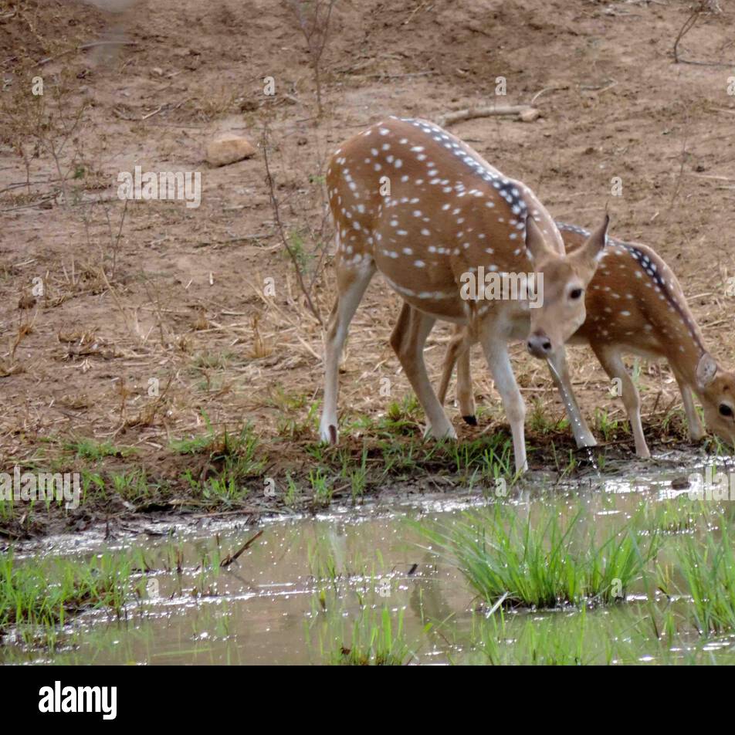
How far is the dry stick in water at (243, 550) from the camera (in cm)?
645.7
